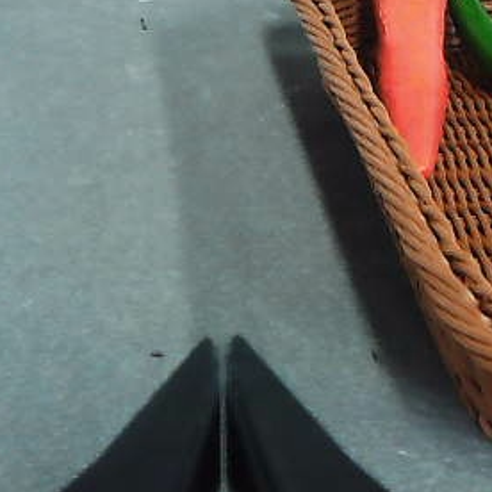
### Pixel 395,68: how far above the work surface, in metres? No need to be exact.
about 0.04 m

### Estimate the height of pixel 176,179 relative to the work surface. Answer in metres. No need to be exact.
about 0.00 m

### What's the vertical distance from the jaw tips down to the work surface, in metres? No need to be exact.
about 0.11 m

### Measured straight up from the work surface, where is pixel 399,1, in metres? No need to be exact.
about 0.06 m

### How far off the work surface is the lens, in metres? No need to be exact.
about 0.21 m

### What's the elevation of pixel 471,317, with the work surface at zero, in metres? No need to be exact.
about 0.06 m

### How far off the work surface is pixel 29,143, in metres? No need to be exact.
about 0.00 m

